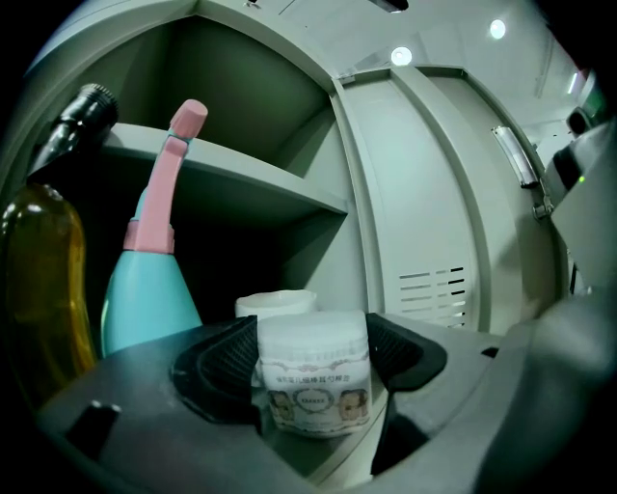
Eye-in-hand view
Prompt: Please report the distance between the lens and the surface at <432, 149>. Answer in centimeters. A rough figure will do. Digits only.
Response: 12

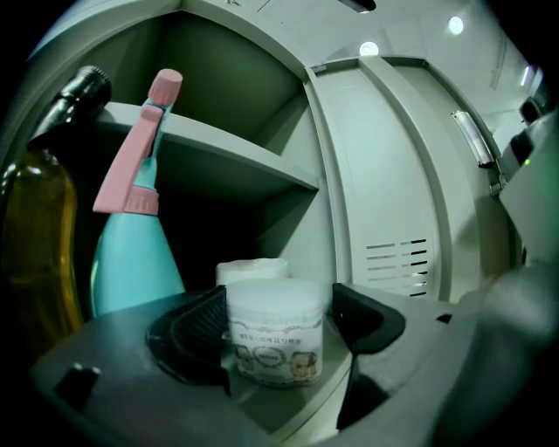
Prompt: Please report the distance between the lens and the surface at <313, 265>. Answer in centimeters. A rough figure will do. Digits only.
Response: 19

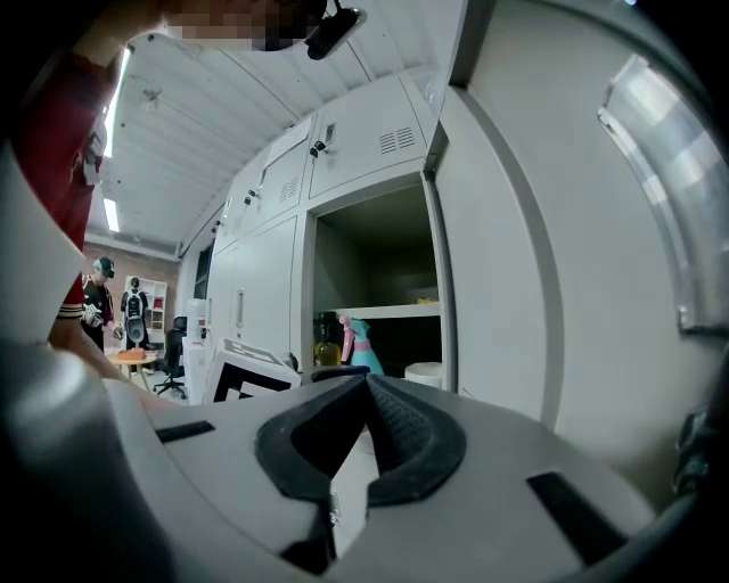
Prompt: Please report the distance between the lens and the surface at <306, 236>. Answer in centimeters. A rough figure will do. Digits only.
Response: 34

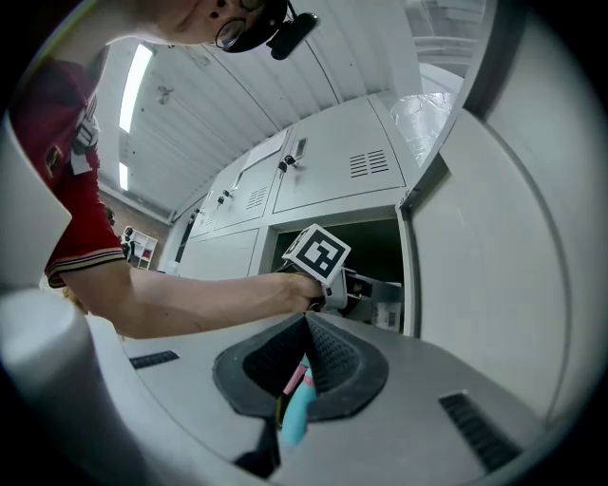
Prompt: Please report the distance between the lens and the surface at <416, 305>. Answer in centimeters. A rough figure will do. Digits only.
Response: 13

